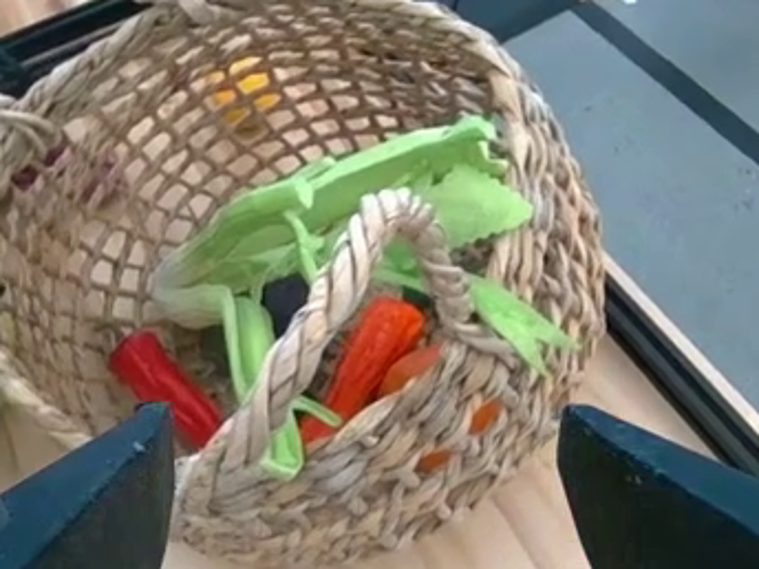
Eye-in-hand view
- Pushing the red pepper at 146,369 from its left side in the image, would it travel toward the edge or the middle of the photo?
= the middle
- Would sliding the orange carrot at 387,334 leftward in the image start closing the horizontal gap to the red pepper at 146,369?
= yes
